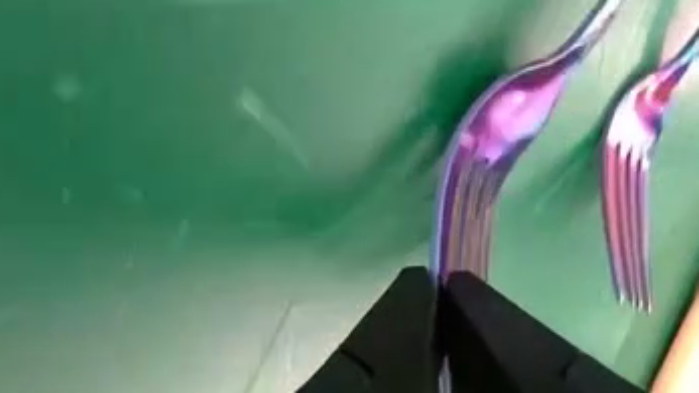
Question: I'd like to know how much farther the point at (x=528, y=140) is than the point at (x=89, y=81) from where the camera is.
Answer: 44 mm

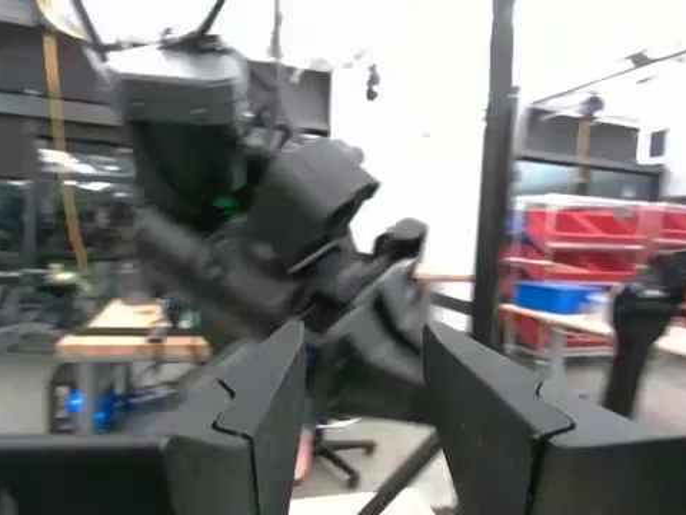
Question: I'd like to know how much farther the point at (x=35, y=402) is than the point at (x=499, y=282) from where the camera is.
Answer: 2352 mm

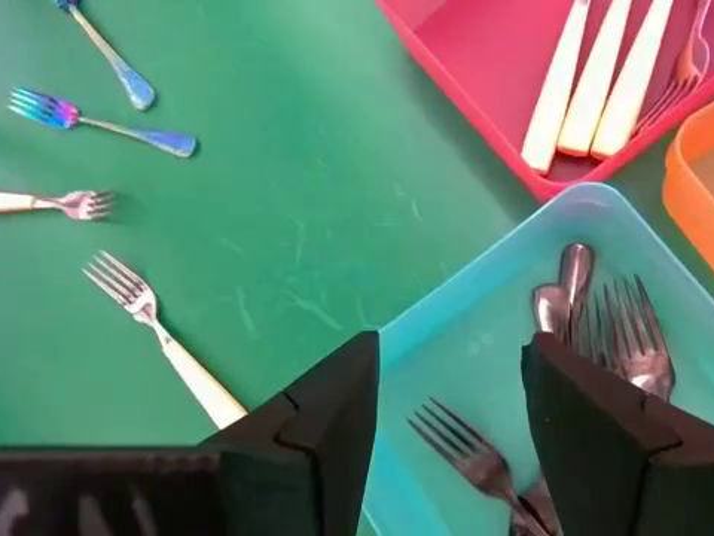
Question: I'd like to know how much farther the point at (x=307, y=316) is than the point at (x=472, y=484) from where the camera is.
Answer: 58 mm

